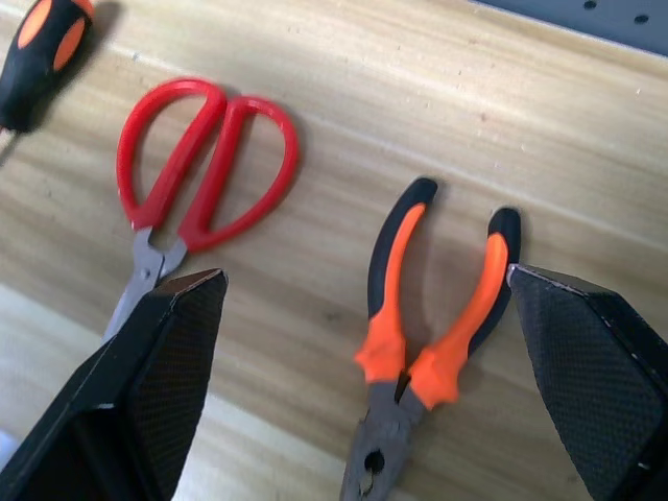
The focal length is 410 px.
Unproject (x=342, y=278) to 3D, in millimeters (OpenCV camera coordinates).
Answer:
(7, 14, 191)

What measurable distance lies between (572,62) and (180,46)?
0.213 m

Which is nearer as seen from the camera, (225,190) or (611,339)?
(611,339)

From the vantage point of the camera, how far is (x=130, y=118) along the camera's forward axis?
20.9 cm

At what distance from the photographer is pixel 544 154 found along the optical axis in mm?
199

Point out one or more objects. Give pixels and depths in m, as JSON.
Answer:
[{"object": "pliers", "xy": [418, 360], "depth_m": 0.162}]

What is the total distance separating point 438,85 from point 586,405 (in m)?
0.182

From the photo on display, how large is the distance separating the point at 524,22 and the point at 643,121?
0.080 meters

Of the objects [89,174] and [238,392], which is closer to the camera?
[238,392]

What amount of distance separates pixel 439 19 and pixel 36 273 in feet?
0.822

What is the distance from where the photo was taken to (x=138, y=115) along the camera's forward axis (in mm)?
210

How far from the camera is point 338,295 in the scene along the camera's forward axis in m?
0.189

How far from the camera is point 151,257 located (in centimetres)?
19.0

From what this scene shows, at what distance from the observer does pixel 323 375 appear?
7.12 inches

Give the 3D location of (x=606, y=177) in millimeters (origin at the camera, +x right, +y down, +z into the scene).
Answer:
(133, -33, 193)

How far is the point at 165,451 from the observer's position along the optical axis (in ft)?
0.219

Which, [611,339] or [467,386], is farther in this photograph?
[467,386]

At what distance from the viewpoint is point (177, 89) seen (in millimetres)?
213
